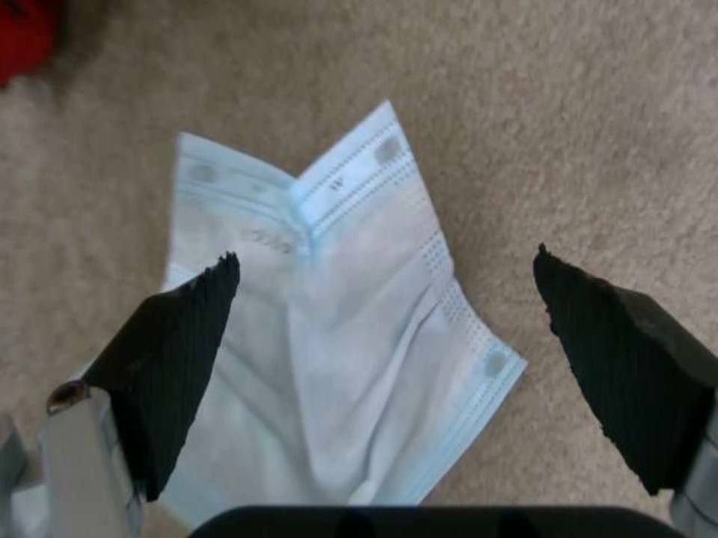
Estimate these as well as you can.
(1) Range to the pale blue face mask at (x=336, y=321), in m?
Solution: Its depth is about 0.142 m.
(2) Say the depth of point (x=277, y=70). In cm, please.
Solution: The camera is 14.1 cm from point (x=277, y=70).
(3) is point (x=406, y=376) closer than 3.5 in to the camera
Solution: No.
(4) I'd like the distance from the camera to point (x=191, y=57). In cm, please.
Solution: Estimated at 14.2 cm.
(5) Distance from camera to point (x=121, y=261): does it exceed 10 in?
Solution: No.
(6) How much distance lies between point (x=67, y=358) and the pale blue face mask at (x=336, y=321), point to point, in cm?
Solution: About 11.3 cm apart.
